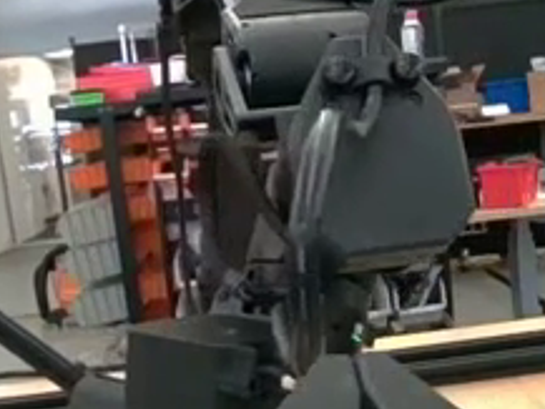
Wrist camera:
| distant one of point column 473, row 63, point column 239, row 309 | Point column 473, row 63 |
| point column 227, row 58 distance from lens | 36.1cm |
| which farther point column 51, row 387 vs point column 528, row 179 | Point column 528, row 179 |
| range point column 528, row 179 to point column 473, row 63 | 168.8cm |
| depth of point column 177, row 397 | 28.4cm |
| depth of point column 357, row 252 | 26.4cm |
